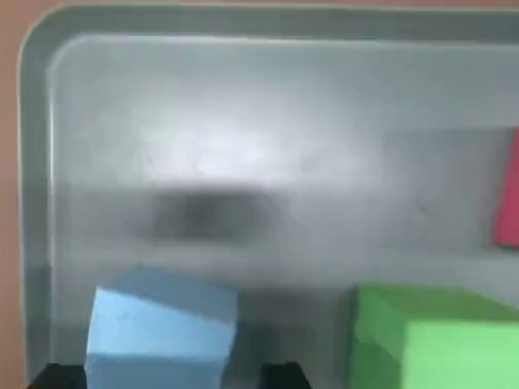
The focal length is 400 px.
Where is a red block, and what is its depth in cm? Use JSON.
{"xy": [512, 217], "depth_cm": 20.4}
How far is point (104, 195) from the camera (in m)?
0.220
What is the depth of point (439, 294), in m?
0.203
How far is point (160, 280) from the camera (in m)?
0.200
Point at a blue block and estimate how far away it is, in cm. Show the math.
Location: (162, 325)
Edges: (88, 339), (222, 374)
Apparent size = sqrt((222 - 88)**2 + (374 - 339)**2) = 138 px
Physical size ~ 5.6 cm
Depth = focal length * physical size / apparent size = 400 * 5.6 / 138 = 16.2 cm
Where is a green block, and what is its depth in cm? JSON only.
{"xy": [439, 380], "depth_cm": 16.5}
